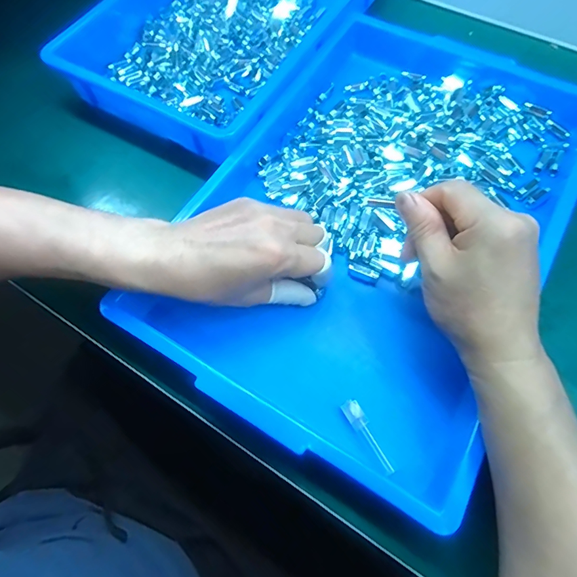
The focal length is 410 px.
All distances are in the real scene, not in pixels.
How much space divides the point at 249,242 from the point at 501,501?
0.228 meters

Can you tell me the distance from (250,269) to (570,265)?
31.4cm

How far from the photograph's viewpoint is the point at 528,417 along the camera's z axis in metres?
0.235

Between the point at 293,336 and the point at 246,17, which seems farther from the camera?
the point at 246,17

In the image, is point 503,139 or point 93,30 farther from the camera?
point 93,30

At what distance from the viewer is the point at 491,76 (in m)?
0.422

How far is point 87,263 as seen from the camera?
283mm

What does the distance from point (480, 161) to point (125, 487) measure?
506mm

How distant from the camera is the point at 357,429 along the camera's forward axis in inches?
12.29

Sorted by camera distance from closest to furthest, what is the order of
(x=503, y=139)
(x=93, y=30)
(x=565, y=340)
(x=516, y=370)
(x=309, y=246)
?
1. (x=516, y=370)
2. (x=309, y=246)
3. (x=565, y=340)
4. (x=503, y=139)
5. (x=93, y=30)

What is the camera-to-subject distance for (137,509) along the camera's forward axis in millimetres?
462

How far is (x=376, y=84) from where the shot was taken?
44.9cm

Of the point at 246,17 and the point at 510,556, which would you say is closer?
the point at 510,556

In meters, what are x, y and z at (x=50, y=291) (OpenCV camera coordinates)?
(-0.184, 0.002, 0.324)

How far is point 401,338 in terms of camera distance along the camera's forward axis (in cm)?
34.2

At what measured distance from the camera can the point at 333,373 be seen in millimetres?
334

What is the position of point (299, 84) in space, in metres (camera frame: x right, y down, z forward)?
(0.012, -0.210, 0.413)

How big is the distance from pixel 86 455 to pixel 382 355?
364 mm

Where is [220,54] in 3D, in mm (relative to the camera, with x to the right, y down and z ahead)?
(-79, -274, 471)

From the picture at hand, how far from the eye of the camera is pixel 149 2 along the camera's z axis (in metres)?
0.485

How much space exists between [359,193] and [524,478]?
10.25 inches

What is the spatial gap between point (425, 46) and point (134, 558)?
1.986 feet

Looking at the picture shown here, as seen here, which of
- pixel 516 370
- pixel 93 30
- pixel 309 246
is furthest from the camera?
pixel 93 30
